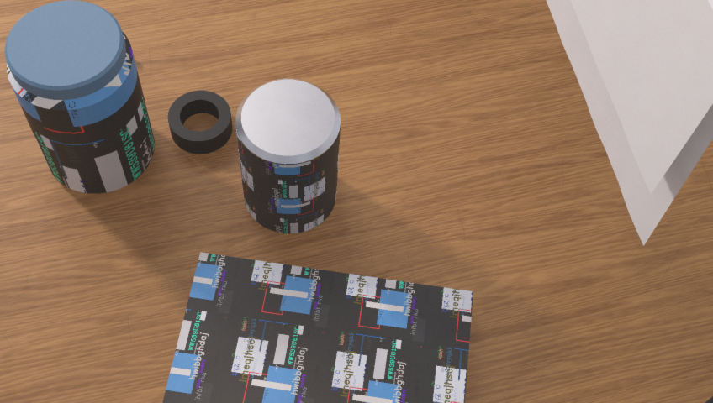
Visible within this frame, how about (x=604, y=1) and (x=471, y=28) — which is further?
(x=471, y=28)

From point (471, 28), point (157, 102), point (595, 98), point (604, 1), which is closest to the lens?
point (604, 1)

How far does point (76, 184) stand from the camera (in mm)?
711

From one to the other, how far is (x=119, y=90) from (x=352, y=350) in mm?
246

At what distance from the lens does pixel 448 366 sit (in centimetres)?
64.4

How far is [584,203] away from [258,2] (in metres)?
0.34

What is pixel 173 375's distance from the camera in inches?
24.81

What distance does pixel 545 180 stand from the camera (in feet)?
2.48

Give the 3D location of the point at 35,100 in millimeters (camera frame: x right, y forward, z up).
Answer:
(-220, 625, 69)

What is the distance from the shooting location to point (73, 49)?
62.7 centimetres

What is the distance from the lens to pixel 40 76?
0.61 meters

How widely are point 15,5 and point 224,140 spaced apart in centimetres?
24.5

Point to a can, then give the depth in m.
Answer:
(288, 154), 0.625 m

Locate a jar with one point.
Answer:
[81, 95]

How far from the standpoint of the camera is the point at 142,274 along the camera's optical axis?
0.69 metres

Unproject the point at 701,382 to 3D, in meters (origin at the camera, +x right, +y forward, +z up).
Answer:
(0.255, 0.673, -0.134)

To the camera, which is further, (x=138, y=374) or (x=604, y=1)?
(x=138, y=374)

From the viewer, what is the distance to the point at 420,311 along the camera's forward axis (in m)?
0.66

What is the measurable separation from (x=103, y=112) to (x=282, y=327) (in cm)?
19.7
